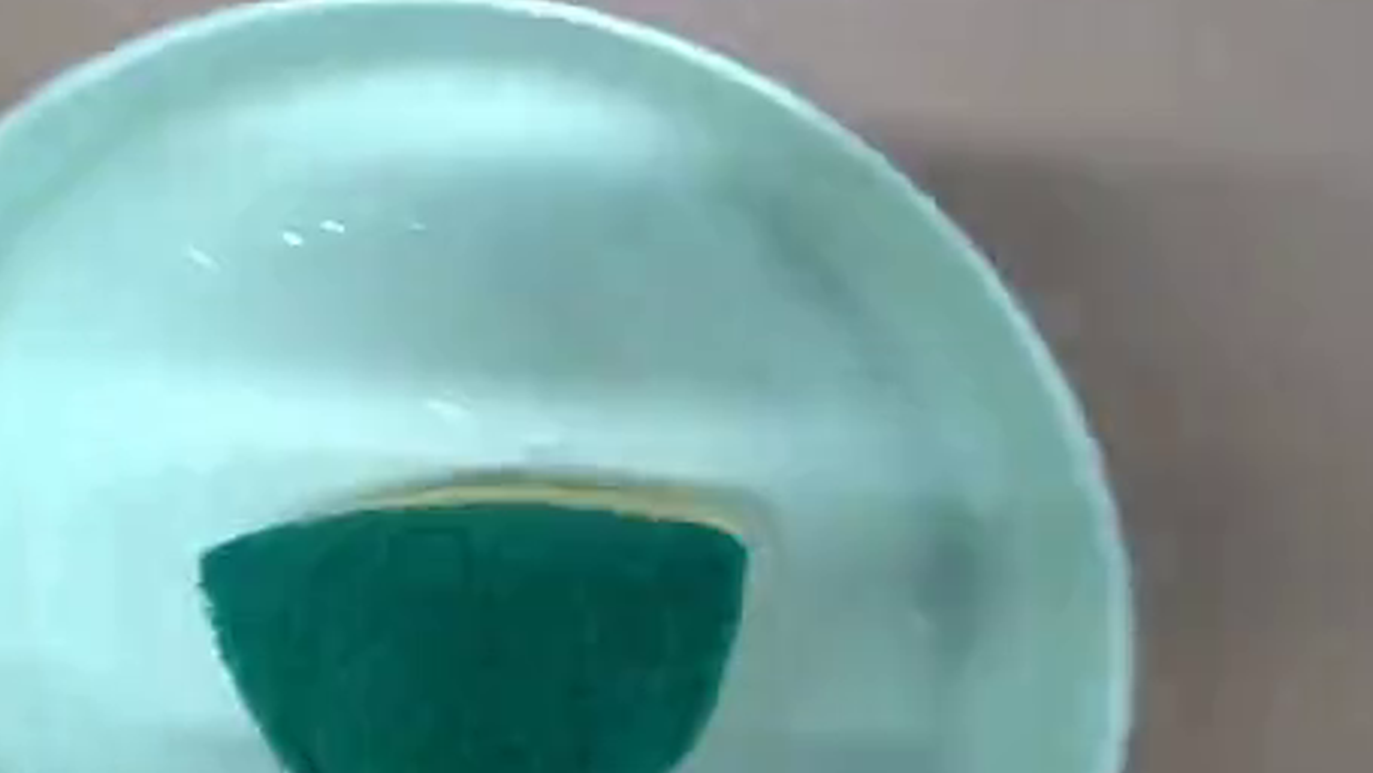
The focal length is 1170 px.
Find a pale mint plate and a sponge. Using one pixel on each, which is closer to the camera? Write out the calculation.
Pale mint plate: at (34, 339), depth: about 16.2 cm
Sponge: at (472, 665), depth: about 12.7 cm
Comparison: 12.7 < 16.2
Closer to the camera: sponge
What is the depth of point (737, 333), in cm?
15.4
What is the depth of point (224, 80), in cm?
14.3
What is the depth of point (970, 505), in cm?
15.5
